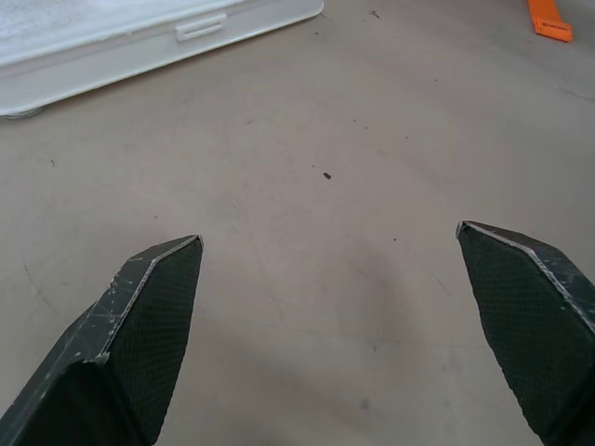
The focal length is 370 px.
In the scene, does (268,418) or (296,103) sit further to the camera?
(296,103)

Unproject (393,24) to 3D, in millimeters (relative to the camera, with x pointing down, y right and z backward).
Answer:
(-133, 64, -242)

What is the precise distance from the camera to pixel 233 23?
0.639 feet

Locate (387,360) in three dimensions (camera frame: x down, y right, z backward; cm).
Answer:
(4.3, 2.9, -11.7)

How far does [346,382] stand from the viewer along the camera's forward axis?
11.1cm

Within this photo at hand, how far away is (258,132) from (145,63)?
0.07m

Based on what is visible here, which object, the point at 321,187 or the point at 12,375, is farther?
the point at 321,187

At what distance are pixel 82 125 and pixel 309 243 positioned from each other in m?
0.11

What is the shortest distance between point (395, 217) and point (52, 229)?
5.01 inches

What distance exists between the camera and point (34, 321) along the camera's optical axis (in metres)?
0.11

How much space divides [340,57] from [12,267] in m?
0.19

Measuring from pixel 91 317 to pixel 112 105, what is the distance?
0.13 meters

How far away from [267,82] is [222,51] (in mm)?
34

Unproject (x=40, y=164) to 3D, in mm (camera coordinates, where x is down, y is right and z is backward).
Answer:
(-23, -100, -140)

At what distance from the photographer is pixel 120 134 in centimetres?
15.4

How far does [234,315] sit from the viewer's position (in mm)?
117

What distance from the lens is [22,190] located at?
133 millimetres

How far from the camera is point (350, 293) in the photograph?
0.421 ft

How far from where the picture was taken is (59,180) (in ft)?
0.45

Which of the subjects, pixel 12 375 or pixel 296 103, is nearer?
pixel 12 375

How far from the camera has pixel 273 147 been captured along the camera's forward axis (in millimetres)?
163
